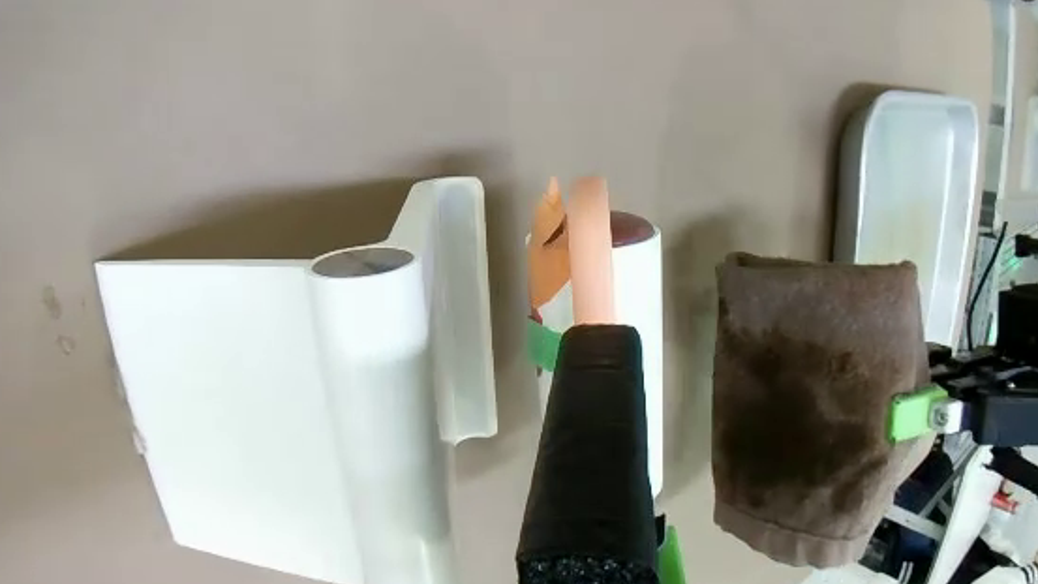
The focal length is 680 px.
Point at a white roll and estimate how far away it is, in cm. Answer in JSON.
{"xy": [368, 290], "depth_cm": 13.6}
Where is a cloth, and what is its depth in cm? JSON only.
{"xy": [819, 340], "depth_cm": 31.0}
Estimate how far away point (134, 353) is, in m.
0.18
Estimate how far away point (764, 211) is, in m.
0.39
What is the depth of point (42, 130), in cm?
15.1
